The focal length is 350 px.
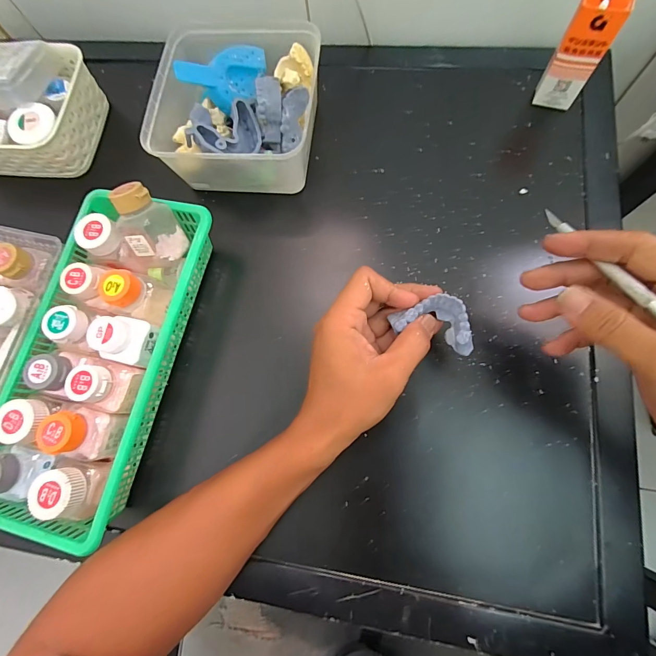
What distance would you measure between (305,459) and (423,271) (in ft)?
0.694

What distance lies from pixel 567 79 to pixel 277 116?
11.49 inches

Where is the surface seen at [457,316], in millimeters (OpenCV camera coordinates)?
(102, -9, 278)

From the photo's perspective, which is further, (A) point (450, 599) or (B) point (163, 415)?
(B) point (163, 415)

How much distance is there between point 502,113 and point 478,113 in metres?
0.026

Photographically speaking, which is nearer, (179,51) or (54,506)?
(54,506)

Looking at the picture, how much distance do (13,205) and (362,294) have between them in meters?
0.495

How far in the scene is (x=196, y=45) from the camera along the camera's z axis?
37.9 cm

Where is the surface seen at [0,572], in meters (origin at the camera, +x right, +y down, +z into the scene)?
(-0.625, 0.467, 0.672)

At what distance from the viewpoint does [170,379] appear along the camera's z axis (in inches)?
13.73

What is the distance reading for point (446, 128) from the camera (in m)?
0.389

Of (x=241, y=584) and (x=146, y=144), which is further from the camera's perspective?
(x=146, y=144)

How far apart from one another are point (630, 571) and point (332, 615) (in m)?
0.236

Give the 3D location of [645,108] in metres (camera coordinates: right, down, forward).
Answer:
(0.393, -0.271, 0.435)

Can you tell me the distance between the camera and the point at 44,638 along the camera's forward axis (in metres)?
0.232

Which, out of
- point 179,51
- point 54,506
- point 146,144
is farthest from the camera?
point 179,51

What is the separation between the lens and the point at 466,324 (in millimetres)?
271

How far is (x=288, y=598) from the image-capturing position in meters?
0.288

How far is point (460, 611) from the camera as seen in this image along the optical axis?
27.9 cm

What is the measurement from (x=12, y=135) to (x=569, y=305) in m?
0.555

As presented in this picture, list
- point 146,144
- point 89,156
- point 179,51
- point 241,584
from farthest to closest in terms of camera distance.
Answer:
point 89,156 > point 179,51 > point 146,144 > point 241,584

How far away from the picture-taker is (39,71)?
0.389 metres

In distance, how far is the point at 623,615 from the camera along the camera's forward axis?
0.267 meters
